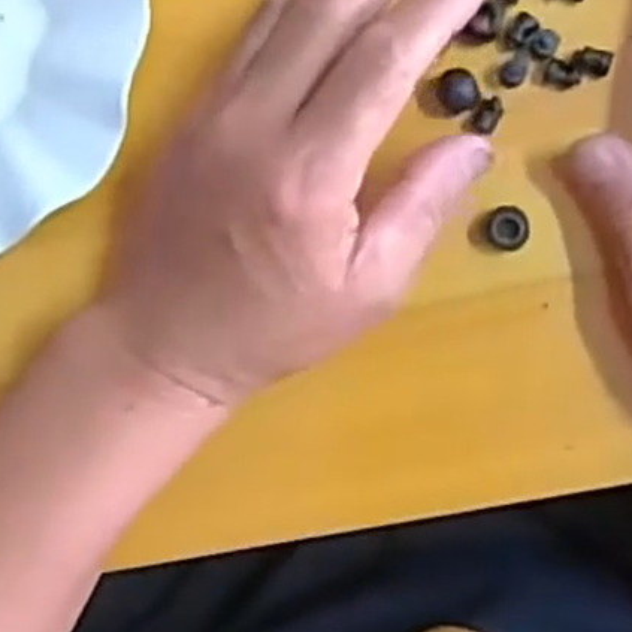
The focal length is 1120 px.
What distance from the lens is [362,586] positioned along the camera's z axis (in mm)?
446

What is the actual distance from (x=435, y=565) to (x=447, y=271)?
4.78 inches

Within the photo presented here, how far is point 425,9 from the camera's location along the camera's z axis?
0.314 meters

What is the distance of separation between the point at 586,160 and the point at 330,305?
0.318 feet

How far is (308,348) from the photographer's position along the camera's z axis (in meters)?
0.343

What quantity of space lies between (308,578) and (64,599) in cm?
12.3

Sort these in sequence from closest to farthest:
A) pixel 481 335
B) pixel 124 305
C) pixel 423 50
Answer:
1. pixel 423 50
2. pixel 124 305
3. pixel 481 335

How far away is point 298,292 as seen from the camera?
32.9 cm

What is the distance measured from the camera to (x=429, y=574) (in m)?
0.434

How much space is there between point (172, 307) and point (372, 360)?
0.285 feet

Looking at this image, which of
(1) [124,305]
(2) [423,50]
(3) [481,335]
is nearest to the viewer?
(2) [423,50]

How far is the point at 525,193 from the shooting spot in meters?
0.381

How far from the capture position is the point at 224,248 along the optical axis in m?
0.323

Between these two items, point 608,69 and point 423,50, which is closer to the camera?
point 423,50

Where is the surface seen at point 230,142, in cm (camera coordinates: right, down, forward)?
(-2.4, -4.9, 31.6)

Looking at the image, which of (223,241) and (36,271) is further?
(36,271)

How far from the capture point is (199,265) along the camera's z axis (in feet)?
1.086

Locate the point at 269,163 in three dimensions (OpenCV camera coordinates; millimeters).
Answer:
(-13, -43, 310)

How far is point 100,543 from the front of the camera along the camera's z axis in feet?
1.185

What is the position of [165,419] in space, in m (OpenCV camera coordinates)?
(-0.047, 0.032, 0.350)

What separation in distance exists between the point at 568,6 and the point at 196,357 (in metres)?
0.172

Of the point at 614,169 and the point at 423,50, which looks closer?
the point at 423,50

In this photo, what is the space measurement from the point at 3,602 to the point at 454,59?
0.230 metres
